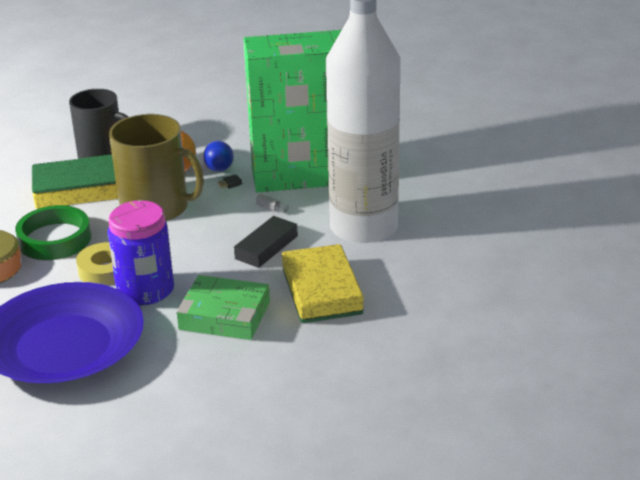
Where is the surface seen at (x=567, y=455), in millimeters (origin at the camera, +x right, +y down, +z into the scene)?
(245, 214, 1187)

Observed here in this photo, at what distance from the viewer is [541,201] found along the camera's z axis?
1.583m

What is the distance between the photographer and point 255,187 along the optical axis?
1.613m

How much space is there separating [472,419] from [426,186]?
0.466m

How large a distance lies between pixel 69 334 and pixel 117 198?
29.7 centimetres

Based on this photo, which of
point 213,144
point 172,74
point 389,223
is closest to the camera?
point 389,223

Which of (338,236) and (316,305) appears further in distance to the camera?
(338,236)

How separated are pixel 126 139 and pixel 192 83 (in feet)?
1.148

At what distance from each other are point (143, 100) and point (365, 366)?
728mm

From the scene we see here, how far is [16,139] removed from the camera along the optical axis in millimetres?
1760

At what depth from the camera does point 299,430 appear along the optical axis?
1.226 meters

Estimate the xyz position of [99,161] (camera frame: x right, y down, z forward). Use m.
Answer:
(-0.302, -0.107, 1.639)

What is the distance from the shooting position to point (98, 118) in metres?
1.638

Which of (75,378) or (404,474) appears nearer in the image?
(404,474)

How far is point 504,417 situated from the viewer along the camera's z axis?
1.235 metres

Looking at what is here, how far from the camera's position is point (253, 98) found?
1540mm

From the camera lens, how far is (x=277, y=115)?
155.8 cm
